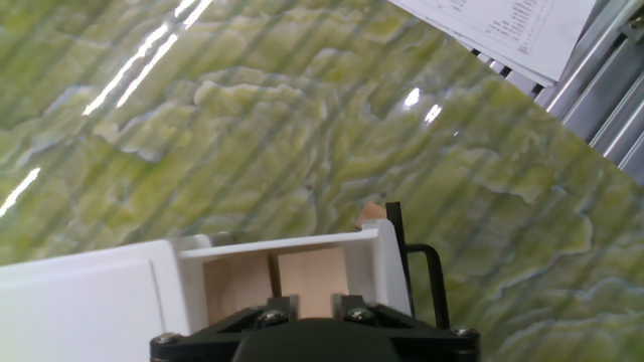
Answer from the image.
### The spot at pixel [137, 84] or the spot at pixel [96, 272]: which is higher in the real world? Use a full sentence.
Of the spot at pixel [137, 84] and the spot at pixel [96, 272], the spot at pixel [96, 272] is higher.

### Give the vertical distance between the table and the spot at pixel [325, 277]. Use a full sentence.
The spot at pixel [325, 277] is 15.2cm above the table.

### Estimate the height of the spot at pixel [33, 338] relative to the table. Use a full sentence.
Measured up from the table, the spot at pixel [33, 338] is at 20.0cm.

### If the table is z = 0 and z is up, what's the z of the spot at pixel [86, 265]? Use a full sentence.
The spot at pixel [86, 265] is 20.1cm above the table.

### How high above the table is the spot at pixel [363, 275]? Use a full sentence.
The spot at pixel [363, 275] is 12.9cm above the table.

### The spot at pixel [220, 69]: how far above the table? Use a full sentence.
Relative to the table, the height of the spot at pixel [220, 69] is 0.0cm.

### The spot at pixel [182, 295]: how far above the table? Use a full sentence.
The spot at pixel [182, 295] is 19.8cm above the table.

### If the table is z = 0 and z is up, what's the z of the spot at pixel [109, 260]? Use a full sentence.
Measured up from the table, the spot at pixel [109, 260] is at 20.0cm.

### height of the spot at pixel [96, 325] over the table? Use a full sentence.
Measured up from the table, the spot at pixel [96, 325] is at 20.1cm.

